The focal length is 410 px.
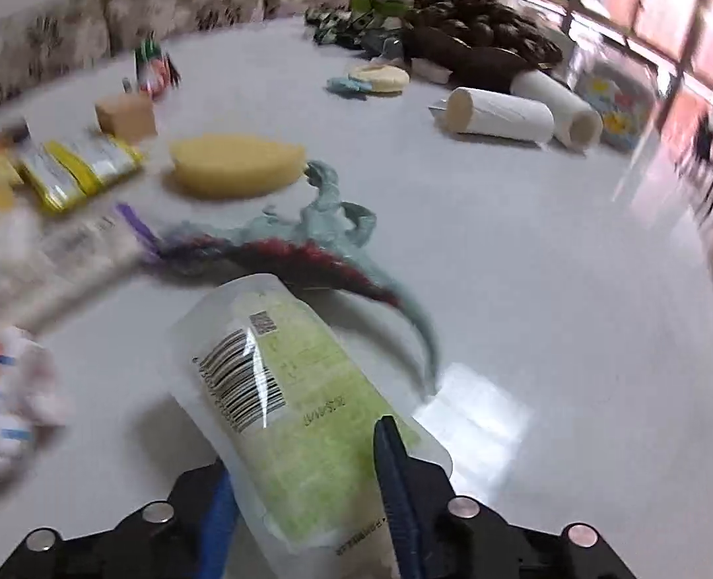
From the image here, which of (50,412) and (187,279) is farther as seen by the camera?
(187,279)

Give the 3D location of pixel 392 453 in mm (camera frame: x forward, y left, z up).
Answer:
(91, -9, -39)

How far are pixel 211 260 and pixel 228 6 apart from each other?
6.195ft

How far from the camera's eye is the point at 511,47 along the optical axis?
1.315 feet

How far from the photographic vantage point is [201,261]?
173 mm

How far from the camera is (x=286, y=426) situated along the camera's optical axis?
9.9cm

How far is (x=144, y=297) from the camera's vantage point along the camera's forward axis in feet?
0.54

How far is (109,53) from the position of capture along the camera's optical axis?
111.6cm

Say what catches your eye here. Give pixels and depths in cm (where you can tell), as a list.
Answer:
- flat tape roll [379, 76]: 36.6 cm
- clear pouch [289, 407]
- yellow sponge [237, 166]: 21.6 cm
- small tan block [127, 117]: 24.0 cm
- crumpled white-and-blue wrapper [10, 427]: 9.2 cm
- yellow snack packet [77, 169]: 20.5 cm

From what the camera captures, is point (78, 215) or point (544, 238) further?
point (544, 238)

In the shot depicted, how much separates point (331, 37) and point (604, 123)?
40.0 cm

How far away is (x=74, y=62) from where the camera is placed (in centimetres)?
101.0

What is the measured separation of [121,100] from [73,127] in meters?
0.09

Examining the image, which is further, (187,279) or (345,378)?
(187,279)

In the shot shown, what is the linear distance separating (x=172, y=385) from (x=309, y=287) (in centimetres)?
8.1

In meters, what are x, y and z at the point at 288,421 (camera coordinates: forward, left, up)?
(0.099, 0.017, -0.034)

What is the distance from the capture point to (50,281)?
150 mm

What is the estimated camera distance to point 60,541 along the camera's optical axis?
54 mm
